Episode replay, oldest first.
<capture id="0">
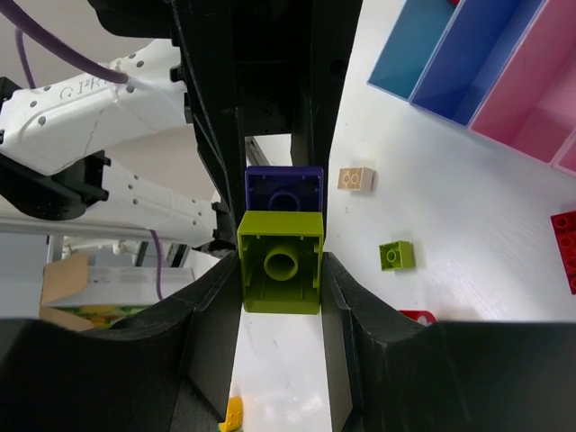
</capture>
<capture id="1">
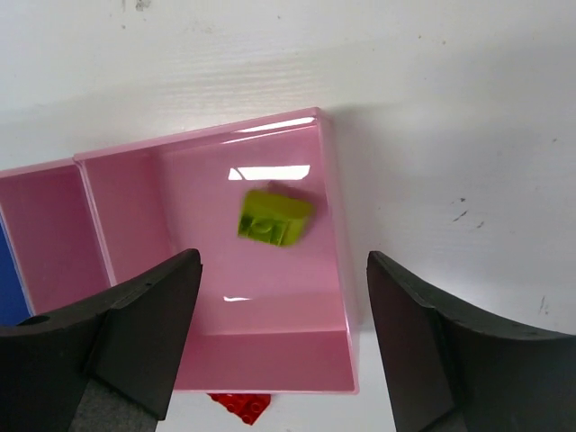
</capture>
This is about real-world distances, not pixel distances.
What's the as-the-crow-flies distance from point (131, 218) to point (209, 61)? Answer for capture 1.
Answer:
12.5 centimetres
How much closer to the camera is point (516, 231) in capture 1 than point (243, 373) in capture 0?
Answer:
46.9 centimetres
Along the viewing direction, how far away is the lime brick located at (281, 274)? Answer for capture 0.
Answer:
13.5 centimetres
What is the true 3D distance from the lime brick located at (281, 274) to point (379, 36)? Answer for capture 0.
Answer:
47.3 centimetres
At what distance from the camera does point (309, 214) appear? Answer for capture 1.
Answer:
25.9 centimetres
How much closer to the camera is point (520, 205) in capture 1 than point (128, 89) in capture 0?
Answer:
4.4 centimetres
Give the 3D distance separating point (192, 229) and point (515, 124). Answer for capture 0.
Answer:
42.4 centimetres
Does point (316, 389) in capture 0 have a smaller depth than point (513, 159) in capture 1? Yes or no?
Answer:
no
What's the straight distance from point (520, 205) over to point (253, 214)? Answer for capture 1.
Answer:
18.0 centimetres
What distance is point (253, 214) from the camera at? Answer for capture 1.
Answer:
24.7 centimetres
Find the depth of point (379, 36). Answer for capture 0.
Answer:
49.9 centimetres
